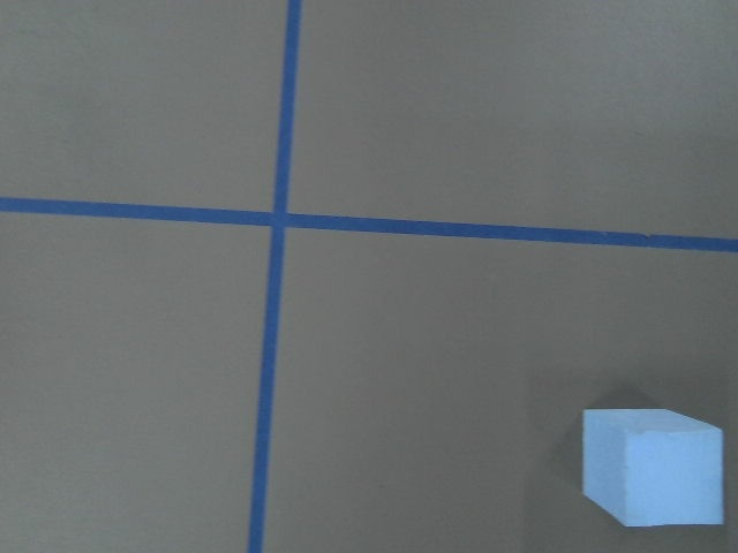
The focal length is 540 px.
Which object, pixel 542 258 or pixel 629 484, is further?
pixel 542 258

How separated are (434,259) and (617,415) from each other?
0.166 m

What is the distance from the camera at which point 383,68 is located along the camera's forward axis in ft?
1.273

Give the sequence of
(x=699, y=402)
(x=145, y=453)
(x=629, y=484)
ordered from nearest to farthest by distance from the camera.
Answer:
1. (x=629, y=484)
2. (x=145, y=453)
3. (x=699, y=402)

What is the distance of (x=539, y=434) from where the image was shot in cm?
38.4

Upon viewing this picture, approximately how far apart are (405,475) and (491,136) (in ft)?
0.824

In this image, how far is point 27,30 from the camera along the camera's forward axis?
373mm

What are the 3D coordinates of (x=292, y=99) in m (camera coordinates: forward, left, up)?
(0.383, 0.055, 0.128)

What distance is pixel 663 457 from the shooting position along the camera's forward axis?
1.081ft

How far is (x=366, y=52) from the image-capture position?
1.272ft

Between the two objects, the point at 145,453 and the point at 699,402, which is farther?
the point at 699,402

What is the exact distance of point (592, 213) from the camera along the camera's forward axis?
39.3 centimetres

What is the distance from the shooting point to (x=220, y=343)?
0.373 metres

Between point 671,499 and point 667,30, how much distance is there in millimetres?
335

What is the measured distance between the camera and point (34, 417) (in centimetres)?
36.3

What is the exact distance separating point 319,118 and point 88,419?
0.264 metres

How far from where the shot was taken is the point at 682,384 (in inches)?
15.41

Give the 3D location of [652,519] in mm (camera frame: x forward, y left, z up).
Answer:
(328, -174, -148)

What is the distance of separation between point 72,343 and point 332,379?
7.10 inches

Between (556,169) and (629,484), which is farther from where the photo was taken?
(556,169)

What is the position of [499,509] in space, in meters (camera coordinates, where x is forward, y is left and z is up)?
(0.380, -0.093, -0.164)

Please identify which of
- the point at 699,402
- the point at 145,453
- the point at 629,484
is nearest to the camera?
the point at 629,484
